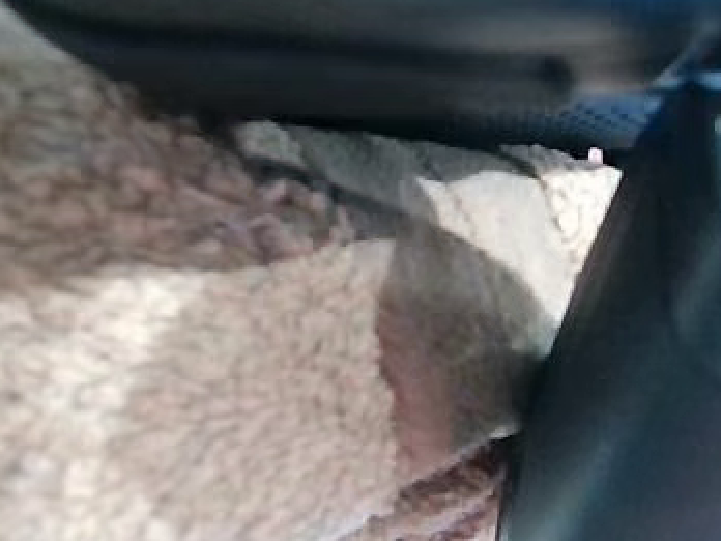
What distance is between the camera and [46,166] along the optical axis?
6.2 cm

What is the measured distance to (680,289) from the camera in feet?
0.167

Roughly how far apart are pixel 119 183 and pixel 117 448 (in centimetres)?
2.5

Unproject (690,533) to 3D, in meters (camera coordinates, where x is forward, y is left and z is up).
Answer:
(0.059, -0.034, -0.028)

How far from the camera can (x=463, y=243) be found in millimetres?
74

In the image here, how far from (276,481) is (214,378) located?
14mm

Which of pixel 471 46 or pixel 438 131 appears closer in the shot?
pixel 471 46

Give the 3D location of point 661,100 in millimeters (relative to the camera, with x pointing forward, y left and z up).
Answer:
(58, -29, 17)

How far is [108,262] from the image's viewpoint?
0.066 m

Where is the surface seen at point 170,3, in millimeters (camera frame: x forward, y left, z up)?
(56, 14, 21)

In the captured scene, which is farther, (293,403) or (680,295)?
(293,403)

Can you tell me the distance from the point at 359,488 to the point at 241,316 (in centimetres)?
2.4

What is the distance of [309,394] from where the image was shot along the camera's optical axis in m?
0.071

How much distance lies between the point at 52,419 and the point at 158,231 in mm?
19

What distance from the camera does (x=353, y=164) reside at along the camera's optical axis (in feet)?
0.235

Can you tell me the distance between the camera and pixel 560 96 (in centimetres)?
6.3

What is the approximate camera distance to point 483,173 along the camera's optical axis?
0.265 ft

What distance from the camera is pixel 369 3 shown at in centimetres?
5.4
